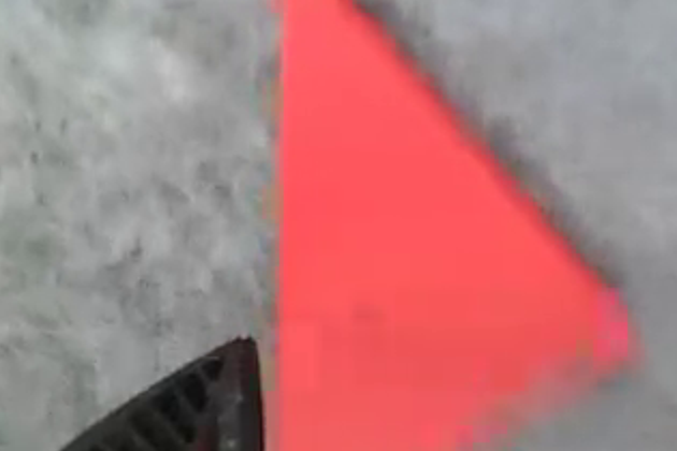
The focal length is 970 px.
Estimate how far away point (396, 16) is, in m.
0.126
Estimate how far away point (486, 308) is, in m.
0.138
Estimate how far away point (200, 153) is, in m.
0.138
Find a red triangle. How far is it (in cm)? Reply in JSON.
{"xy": [439, 321], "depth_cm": 14.0}
